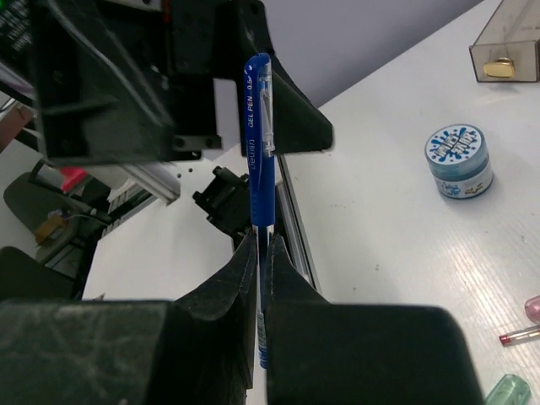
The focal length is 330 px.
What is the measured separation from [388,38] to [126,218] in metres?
0.785

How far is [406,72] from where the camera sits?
0.599 meters

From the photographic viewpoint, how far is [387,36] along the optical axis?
2.141 feet

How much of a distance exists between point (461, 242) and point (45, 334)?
0.425 m

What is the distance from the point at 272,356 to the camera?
0.031 m

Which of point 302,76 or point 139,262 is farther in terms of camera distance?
point 139,262

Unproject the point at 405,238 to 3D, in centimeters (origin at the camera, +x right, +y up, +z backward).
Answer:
(16.5, -4.9, -42.5)

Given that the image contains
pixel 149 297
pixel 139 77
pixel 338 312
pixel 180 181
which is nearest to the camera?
pixel 338 312

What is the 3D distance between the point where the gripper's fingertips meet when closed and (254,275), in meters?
0.054

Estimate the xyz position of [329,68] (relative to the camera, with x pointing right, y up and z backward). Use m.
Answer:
(0.108, 0.271, -0.680)

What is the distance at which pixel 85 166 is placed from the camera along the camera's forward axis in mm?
150

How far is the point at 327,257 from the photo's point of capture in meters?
0.476

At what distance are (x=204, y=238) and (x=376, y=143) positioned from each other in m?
0.371

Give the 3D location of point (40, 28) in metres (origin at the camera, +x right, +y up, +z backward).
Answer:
(-0.100, 0.072, -0.138)

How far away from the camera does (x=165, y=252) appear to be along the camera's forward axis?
71.3 cm

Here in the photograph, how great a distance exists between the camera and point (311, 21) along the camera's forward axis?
0.612 metres

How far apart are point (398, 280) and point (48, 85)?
386 mm

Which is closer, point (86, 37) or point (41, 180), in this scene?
point (86, 37)

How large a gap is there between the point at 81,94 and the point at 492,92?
0.523 metres

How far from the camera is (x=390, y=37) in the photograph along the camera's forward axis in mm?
655

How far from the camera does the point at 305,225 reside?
21.05 inches

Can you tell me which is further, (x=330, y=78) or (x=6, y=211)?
(x=6, y=211)

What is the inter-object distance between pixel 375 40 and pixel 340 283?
1.609 feet

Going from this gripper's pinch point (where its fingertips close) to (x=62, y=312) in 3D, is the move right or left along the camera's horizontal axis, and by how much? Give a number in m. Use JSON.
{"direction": "left", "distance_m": 0.016}

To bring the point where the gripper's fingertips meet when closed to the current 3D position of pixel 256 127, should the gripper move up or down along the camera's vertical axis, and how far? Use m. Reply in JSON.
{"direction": "up", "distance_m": 0.045}

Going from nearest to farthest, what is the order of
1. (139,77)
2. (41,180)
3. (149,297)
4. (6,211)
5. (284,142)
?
(139,77) → (284,142) → (149,297) → (41,180) → (6,211)

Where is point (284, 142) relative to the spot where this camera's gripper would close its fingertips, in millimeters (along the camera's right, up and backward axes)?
(10, 50, -29)
